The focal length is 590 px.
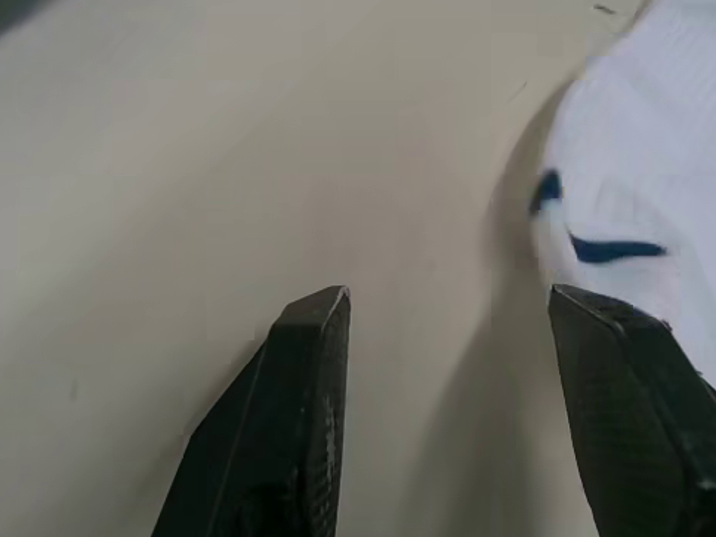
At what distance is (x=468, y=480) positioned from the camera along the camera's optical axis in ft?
0.352

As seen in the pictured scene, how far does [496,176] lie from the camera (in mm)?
142

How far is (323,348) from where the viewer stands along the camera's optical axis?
0.075 metres

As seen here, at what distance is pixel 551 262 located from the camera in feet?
0.428

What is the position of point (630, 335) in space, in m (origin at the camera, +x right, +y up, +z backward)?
(0.034, -0.008, -0.071)

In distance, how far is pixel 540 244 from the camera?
13.3 cm

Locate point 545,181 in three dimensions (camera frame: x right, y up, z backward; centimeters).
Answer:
(4.6, 2.1, -14.1)

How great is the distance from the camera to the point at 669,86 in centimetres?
16.8

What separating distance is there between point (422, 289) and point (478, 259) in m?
0.016

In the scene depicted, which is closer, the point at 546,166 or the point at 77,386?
the point at 77,386

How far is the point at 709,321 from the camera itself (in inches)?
5.14

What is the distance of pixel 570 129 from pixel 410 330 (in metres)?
0.075

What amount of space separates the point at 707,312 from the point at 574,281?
0.034m

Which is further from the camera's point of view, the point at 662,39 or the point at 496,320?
the point at 662,39

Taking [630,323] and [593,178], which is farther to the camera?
[593,178]

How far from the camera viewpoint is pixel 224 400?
0.069 metres

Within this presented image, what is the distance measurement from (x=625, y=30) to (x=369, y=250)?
0.128 m

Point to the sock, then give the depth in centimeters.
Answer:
[706,215], 14.6 centimeters
